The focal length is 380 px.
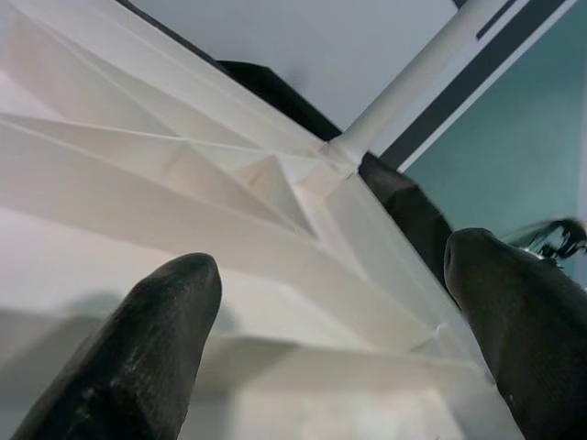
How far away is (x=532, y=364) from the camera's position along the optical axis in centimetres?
6.9

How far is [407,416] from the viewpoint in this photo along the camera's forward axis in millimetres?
181

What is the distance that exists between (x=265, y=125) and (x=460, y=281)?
0.802ft

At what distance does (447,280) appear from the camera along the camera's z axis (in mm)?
107

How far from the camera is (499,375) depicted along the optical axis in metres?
0.08

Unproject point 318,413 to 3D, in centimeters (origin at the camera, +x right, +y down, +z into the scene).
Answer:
(0.9, 7.9, 15.2)

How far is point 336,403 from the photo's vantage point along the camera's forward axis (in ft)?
0.53

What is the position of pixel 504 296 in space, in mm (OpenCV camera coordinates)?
(43, 16, 78)

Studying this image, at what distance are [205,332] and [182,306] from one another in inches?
0.83

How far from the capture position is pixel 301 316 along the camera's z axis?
0.627 feet

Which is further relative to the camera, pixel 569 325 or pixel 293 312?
pixel 293 312

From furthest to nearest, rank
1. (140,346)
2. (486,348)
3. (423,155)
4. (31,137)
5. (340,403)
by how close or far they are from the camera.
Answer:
(423,155), (340,403), (31,137), (486,348), (140,346)

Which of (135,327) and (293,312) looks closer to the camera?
(135,327)

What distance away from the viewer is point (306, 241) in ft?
0.59

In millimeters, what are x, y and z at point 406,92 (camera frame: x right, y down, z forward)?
(113, -133, 386)

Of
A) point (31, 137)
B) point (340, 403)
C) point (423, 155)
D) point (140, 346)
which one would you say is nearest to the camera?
point (140, 346)

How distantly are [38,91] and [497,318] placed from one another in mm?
207

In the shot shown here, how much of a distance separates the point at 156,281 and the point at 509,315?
0.07m

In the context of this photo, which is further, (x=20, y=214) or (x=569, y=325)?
(x=20, y=214)

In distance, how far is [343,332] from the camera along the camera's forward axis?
0.20 m

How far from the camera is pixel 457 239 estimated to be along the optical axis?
0.329 feet

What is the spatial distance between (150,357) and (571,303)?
0.07m
